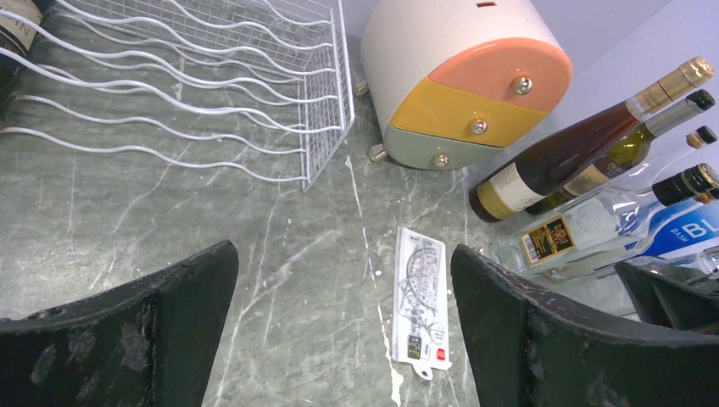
Compared to the rack at (275, 92), is the wine bottle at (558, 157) more to the left or to the right in this photo?

Right

The wine bottle is the destination. Which way should the small white packet be pushed: left or right?

Right

To get to the rack at (275, 92), does the small white packet need to travel up or down in the frame?

Up

